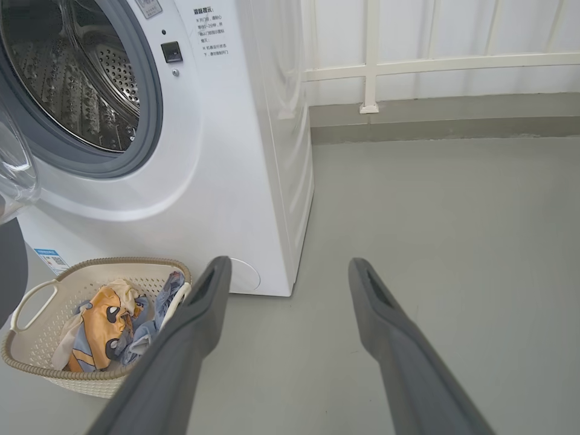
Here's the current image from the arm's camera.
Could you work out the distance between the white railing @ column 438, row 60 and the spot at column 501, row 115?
0.285 m
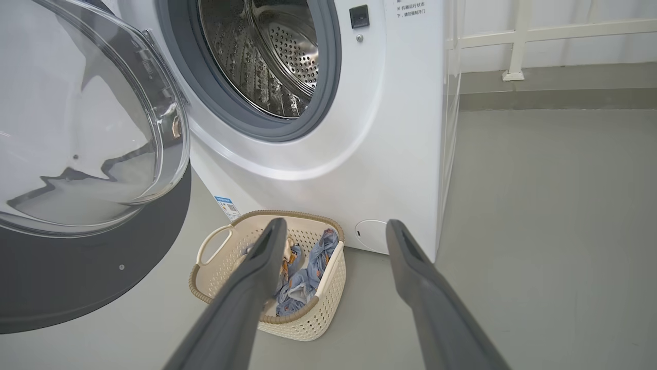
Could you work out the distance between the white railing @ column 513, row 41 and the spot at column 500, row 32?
0.059 m
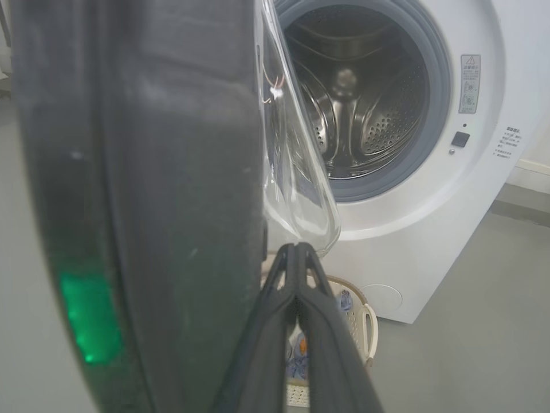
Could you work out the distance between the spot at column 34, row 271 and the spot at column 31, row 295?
0.076 m
